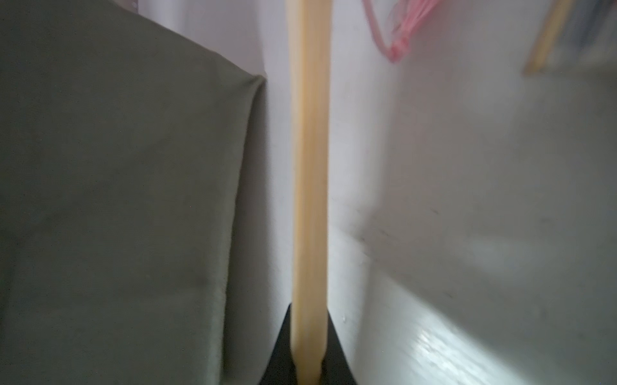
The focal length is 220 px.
* **point (140,99) distance from lens:** 4.8 in
* **farther target (point (494,49), point (353,309)):** point (353,309)
* **spatial distance point (353,309) to point (140,99):** 6.5 in
* **camera range to point (468,312):** 3.4 in
* **straight-line distance point (58,338) to point (468,312):** 7.6 in
* **range point (107,103) to point (494,49):** 6.8 in
* **point (107,103) observed depth:** 4.5 in
